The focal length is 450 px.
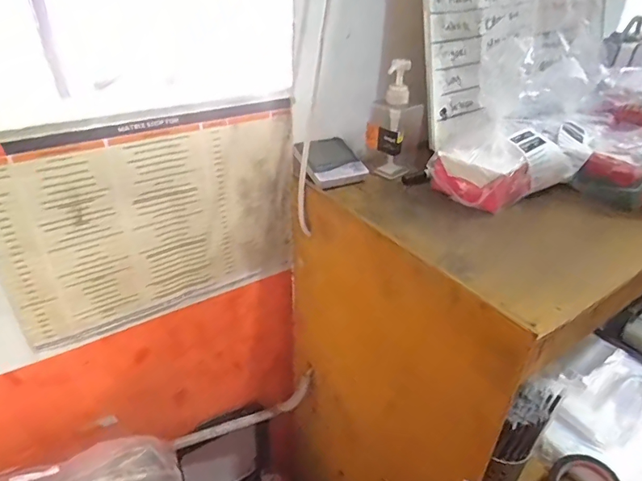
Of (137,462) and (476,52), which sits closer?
(137,462)

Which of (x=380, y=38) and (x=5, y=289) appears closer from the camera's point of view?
(x=5, y=289)

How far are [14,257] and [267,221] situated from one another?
1.235ft

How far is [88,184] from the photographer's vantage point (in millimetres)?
604

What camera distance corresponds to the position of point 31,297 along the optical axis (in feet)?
2.046

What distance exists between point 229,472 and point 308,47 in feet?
3.152

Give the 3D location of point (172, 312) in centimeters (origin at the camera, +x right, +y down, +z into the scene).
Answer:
(-26.1, 12.7, 78.9)

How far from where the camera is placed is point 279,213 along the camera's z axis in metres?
0.812

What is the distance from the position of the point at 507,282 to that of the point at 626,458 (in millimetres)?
371

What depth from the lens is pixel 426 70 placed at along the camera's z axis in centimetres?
78.0

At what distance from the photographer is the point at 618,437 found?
2.544 ft

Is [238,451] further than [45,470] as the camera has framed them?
Yes

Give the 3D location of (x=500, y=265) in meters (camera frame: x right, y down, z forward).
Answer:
(0.354, 0.050, 0.885)

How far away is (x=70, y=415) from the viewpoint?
0.747 m

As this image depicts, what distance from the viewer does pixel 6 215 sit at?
569mm

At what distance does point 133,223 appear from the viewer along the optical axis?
0.664m

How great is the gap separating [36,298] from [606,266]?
3.238ft

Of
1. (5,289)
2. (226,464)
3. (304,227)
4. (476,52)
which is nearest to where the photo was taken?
(5,289)

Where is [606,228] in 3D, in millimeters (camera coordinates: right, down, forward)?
(499, -20, 783)

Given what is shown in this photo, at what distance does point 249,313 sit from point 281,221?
19.7 centimetres

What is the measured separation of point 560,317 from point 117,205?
944 millimetres

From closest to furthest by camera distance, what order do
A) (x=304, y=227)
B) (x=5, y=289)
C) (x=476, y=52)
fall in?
(x=5, y=289)
(x=304, y=227)
(x=476, y=52)

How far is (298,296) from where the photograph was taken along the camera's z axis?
84.2 centimetres
